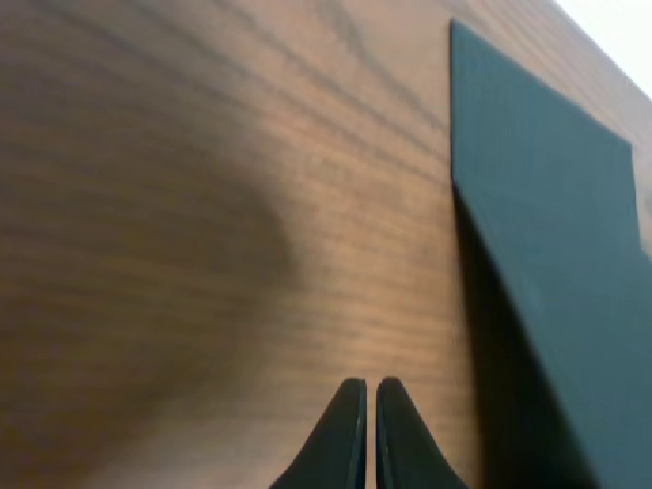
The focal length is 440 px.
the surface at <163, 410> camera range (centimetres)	11.1
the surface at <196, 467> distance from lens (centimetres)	11.3
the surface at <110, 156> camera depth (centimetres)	11.2
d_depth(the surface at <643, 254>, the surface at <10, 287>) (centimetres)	19.0
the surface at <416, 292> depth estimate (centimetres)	16.4
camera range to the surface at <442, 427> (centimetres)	16.2
